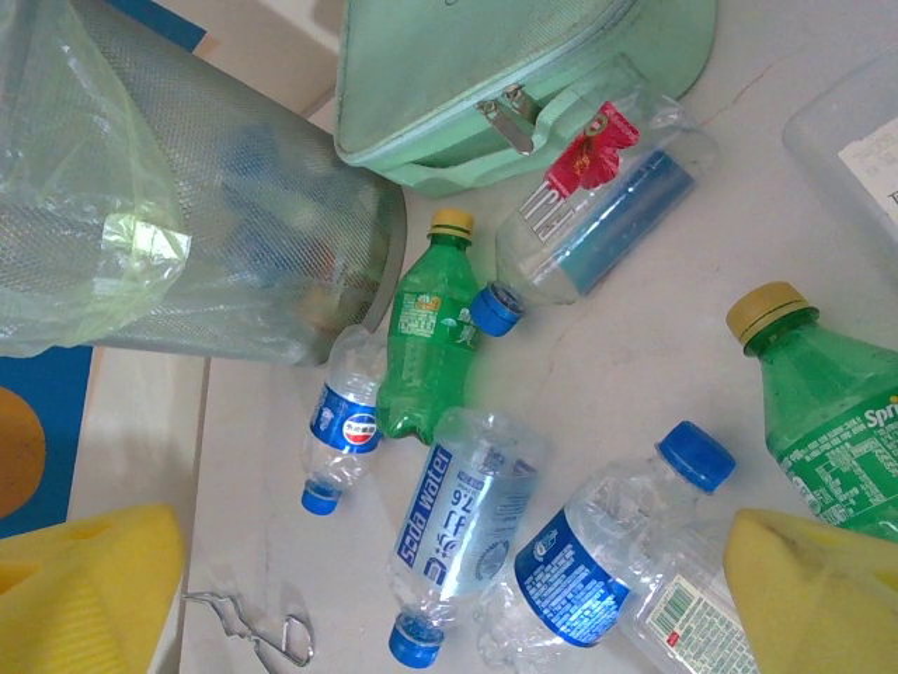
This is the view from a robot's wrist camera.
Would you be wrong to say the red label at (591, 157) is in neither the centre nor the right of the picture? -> yes
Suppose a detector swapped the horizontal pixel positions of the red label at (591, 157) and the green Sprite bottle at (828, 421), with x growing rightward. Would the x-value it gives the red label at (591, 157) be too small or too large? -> too large
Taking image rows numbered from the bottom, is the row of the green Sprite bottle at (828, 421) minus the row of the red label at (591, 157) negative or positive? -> negative
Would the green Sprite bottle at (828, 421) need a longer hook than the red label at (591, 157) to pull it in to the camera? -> no
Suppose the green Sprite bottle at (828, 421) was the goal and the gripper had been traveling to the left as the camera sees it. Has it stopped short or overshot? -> overshot
